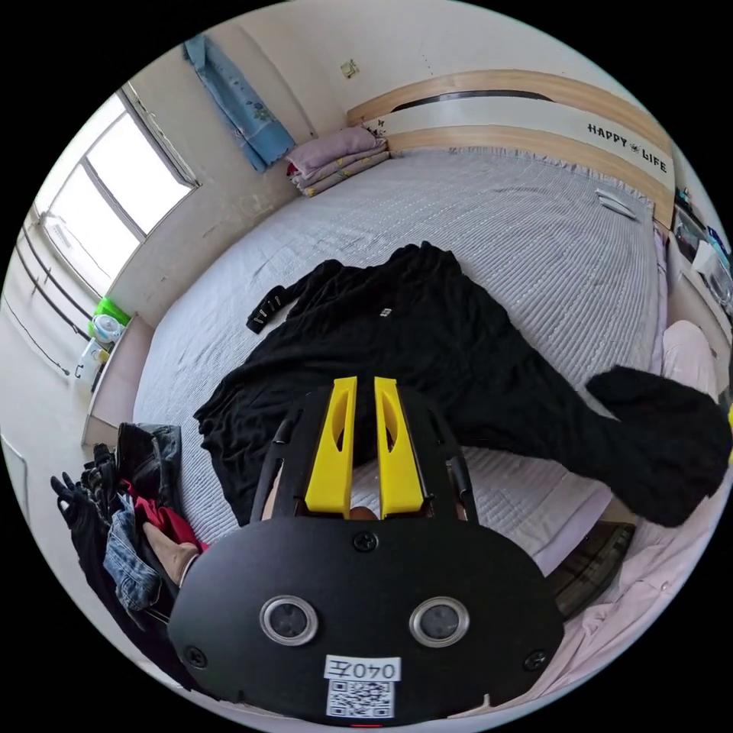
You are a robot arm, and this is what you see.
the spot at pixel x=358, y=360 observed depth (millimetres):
318
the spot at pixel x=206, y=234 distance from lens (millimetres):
1214
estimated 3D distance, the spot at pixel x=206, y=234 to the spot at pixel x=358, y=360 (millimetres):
1933
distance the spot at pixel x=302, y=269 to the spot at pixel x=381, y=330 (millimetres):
404
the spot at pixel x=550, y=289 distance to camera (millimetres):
266
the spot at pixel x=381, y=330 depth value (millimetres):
332
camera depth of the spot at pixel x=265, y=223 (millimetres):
1250
